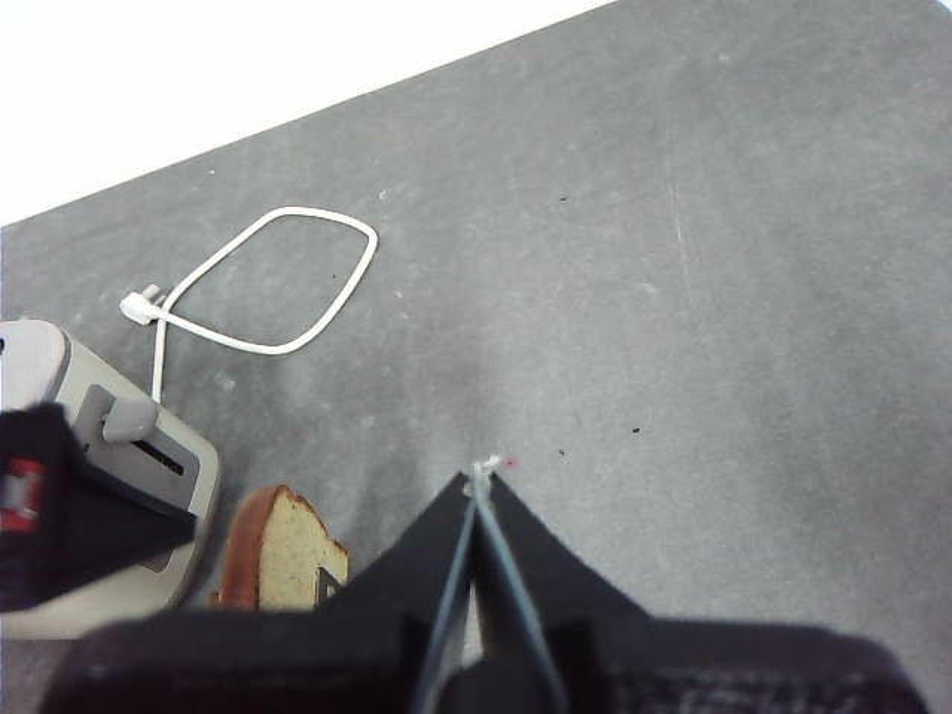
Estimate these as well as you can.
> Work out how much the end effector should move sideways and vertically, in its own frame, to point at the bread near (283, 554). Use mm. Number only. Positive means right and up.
-100, -139
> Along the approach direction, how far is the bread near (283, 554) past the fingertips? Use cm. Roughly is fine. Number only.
16
